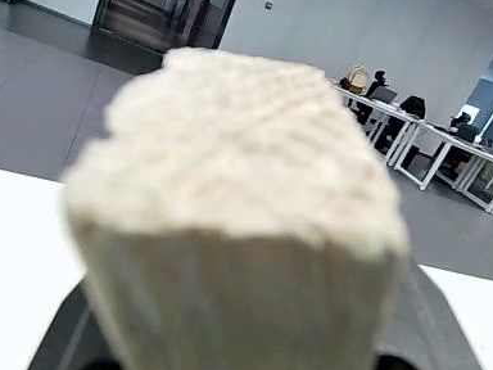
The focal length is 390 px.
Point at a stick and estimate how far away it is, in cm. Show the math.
Location: (239, 230)
Endpoints: (84, 258), (405, 258)
Apparent size = 405 - 84 = 321 px
True size ≈ 4.2 cm
Depth = focal length * true size / apparent size = 390 * 4.2 / 321 = 5.1 cm
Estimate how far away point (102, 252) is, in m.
0.049
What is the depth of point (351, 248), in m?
0.048
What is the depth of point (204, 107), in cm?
6.1
